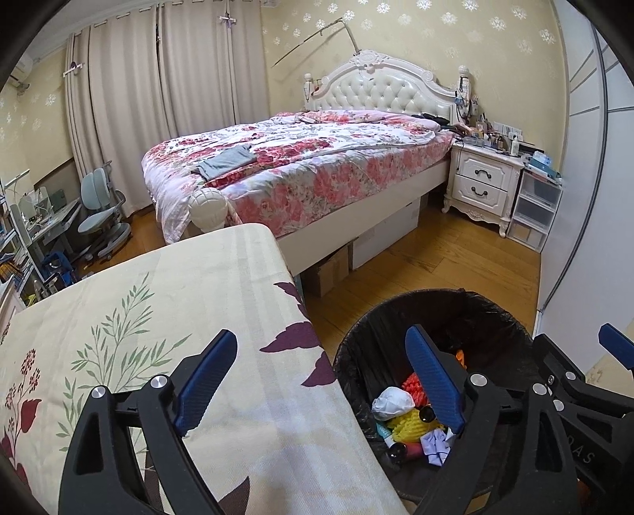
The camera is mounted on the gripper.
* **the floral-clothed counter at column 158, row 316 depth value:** 21 cm
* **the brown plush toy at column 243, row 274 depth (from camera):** not found
